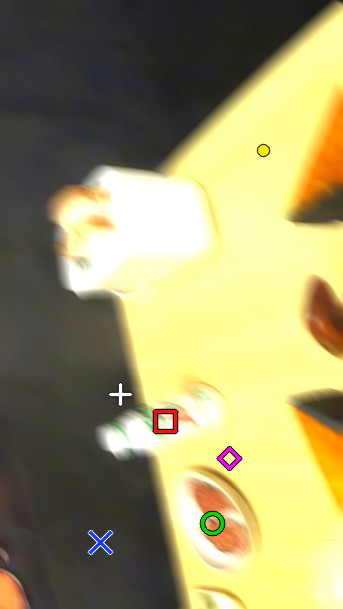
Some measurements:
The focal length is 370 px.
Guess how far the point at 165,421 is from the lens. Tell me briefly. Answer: 44.8 cm, roughly.
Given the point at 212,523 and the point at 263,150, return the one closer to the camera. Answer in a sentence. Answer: The closer one is the point at 263,150.
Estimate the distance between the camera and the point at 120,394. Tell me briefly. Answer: Roughly 75.5 cm.
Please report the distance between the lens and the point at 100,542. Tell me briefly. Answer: About 64.8 cm from the camera.
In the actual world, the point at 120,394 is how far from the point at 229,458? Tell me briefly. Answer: About 33.6 cm.
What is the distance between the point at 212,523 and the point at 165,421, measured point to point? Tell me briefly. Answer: Around 26.5 cm, point to point.
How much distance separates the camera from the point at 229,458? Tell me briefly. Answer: Estimated at 51.0 cm.
